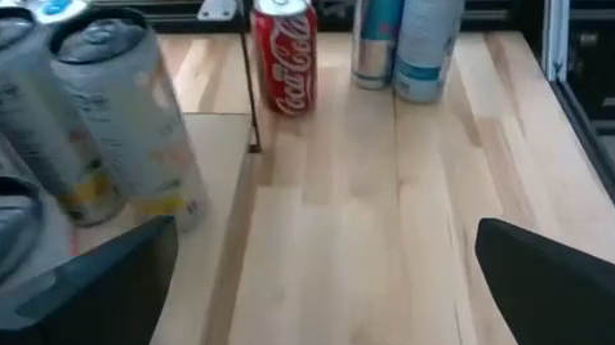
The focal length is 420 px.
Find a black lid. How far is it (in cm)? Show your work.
Location: (101, 35)
Endpoints: (54, 56), (142, 16)
Size in the image = √((142 - 54)² + (56 - 16)²) = 97 px
Physical size ≈ 5.1 cm
Depth = focal length · physical size / size in the image = 420 · 5.1 / 97 = 22.1 cm
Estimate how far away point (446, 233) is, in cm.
35.5
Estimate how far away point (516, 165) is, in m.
0.400
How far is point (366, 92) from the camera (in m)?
0.490
